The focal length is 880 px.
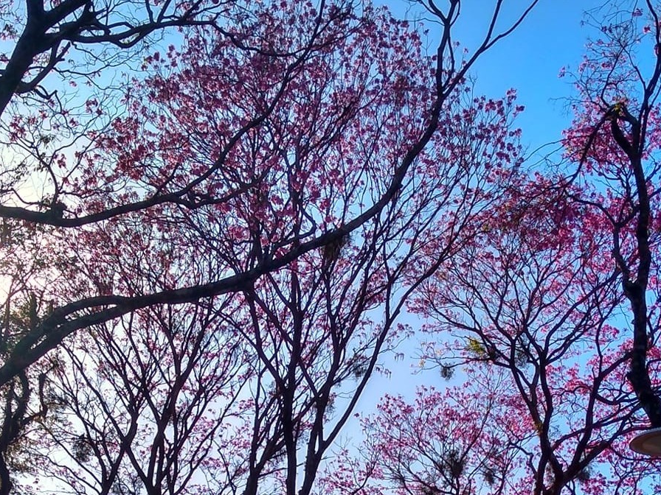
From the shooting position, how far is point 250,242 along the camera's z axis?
10906 mm

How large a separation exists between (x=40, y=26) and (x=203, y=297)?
2.67m

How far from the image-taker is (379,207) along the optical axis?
9.57 meters

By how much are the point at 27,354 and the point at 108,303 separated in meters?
0.78

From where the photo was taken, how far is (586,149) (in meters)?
9.49

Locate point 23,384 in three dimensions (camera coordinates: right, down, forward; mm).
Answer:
(-4321, 1945, 12714)

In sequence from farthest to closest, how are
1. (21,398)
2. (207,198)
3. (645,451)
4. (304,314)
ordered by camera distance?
(21,398)
(304,314)
(207,198)
(645,451)

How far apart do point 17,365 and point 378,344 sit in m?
4.84

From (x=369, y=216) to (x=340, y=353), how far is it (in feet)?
6.49

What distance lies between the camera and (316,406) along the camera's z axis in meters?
10.3

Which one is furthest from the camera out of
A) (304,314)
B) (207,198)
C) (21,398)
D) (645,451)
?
(21,398)

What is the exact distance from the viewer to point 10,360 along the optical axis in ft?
22.3

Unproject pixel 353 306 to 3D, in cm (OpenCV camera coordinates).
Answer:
(29, 72, 1085)

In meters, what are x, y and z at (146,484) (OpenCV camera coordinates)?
(-2.42, 3.13, 11.79)

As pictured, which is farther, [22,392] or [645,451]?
[22,392]

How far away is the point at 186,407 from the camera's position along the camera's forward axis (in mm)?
12798

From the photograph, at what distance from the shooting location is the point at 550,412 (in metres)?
11.1

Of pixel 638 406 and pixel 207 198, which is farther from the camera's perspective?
pixel 638 406

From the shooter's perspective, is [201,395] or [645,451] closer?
[645,451]

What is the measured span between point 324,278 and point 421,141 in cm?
221

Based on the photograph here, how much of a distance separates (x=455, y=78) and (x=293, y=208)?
2.47m

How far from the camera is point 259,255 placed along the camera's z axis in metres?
10.4

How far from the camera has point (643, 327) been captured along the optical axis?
808 cm
